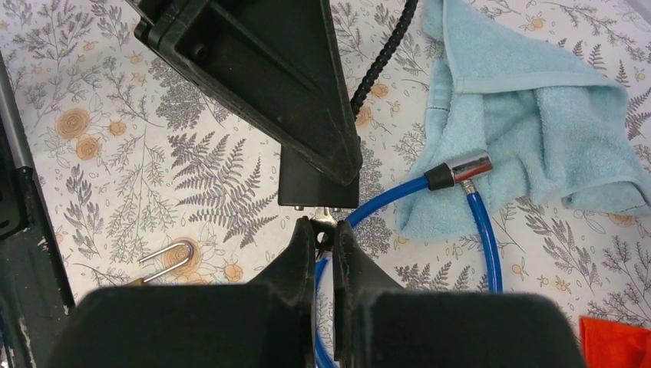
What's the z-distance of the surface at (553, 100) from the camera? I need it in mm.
approx. 305 mm
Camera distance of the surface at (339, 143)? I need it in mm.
approx. 129 mm
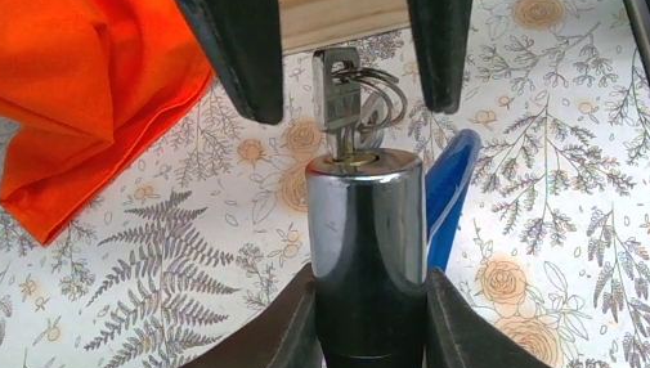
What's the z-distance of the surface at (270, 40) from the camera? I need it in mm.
approx. 113 mm
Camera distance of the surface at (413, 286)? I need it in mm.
approx. 113 mm
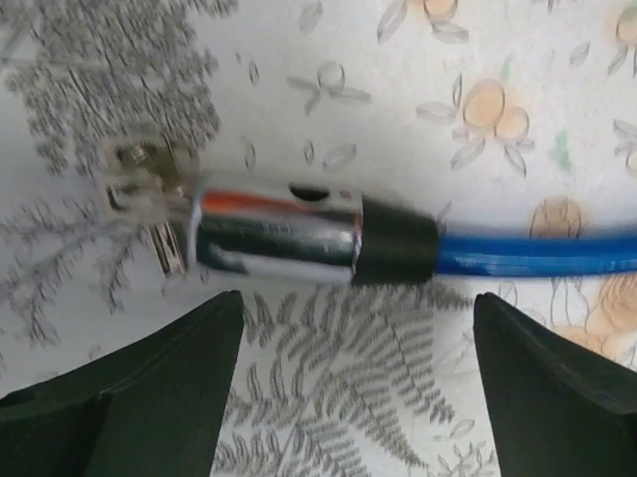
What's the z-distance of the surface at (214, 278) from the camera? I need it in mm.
approx. 151 mm
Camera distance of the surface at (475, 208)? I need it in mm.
approx. 145 mm
